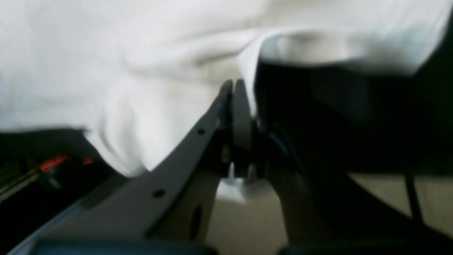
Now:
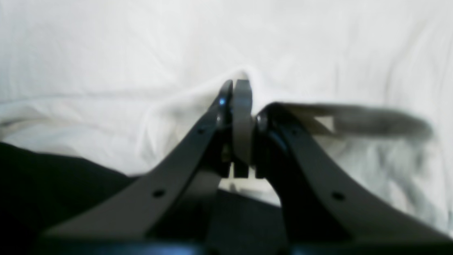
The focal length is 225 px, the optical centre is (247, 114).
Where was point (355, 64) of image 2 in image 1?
out of view
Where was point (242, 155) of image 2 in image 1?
on the gripper
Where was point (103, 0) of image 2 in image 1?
out of view
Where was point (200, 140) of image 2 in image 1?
on the gripper
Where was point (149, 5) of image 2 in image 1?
out of view
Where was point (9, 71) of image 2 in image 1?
out of view
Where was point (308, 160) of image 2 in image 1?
on the gripper
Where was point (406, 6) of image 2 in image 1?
out of view
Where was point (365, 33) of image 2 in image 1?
out of view
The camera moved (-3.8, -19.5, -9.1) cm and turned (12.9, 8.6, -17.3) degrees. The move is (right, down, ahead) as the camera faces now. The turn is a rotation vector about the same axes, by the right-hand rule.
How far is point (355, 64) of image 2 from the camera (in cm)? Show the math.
Same point in image 1: out of view, so can't triangulate
Depth ≈ 16.5 cm
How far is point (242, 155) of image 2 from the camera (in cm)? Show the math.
Same point in image 1: it moves with the camera, so can't triangulate
Depth ≈ 9.3 cm
